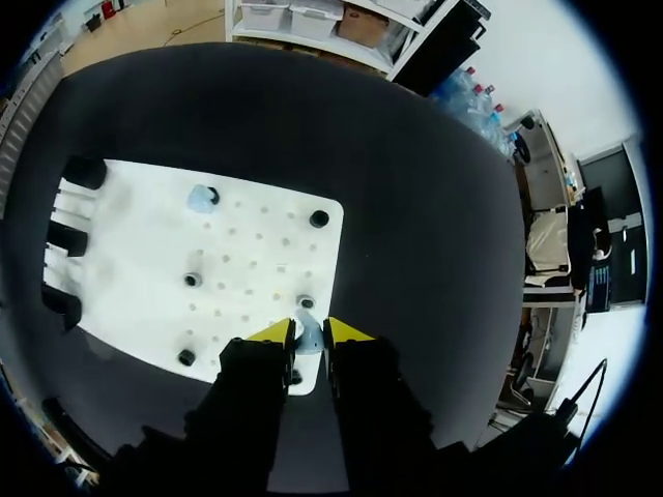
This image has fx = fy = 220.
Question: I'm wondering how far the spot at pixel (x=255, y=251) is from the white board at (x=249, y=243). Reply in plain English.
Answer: 0.7 centimetres

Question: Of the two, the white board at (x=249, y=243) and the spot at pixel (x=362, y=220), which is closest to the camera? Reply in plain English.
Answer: The white board at (x=249, y=243), I think.

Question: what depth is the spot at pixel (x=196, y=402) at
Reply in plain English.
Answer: Approximately 12.4 centimetres.

